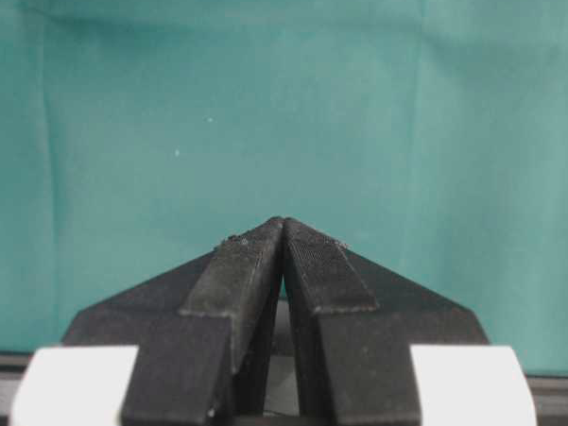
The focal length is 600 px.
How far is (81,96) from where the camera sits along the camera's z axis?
398 millimetres

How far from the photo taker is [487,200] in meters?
0.42

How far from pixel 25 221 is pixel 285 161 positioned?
0.612 ft

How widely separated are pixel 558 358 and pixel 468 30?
0.24 metres

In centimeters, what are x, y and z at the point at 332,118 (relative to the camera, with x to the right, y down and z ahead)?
(3.2, -6.3, 40.3)

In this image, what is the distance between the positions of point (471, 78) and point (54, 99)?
27.7cm

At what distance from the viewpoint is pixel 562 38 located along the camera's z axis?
39.3 centimetres

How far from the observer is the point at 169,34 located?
0.39 meters

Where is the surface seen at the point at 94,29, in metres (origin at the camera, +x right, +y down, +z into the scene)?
(-0.124, -0.120, 0.389)

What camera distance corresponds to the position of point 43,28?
38.8cm

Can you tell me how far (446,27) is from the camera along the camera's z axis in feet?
1.28

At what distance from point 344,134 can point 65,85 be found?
18.9 cm

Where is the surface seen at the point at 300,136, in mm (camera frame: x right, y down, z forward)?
(11, -52, 405)

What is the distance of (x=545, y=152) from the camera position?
0.41 meters

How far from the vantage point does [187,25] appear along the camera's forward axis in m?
0.39

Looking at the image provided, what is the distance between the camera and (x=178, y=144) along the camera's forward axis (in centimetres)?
40.5

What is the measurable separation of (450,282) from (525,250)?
0.187ft

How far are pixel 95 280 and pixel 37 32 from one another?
172 mm
